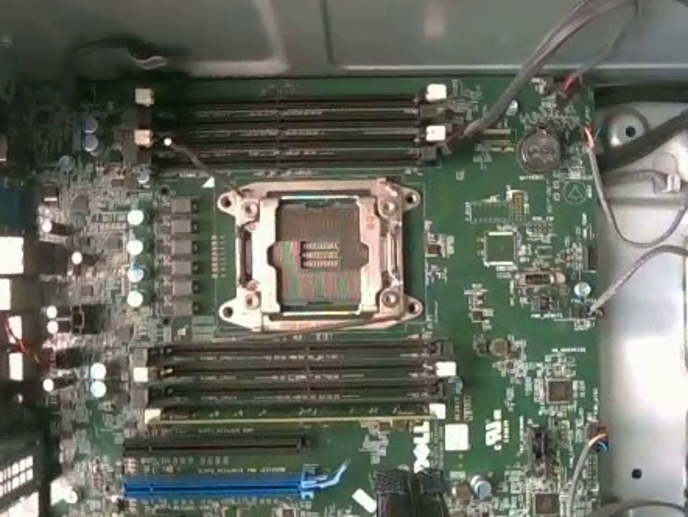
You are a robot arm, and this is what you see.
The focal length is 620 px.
When the spot at pixel 578,22 and the spot at pixel 103,234 are compared by camera distance, the farther is the spot at pixel 103,234.
Measured from the camera, the spot at pixel 629,471 is 319 millimeters away.
Looking through the camera, the spot at pixel 453,318 is about 312 millimeters away.
The estimated depth of the processor socket seen at 316,256 from the camera is 314 millimeters.
The camera depth at the spot at pixel 572,298 is 310 millimeters.
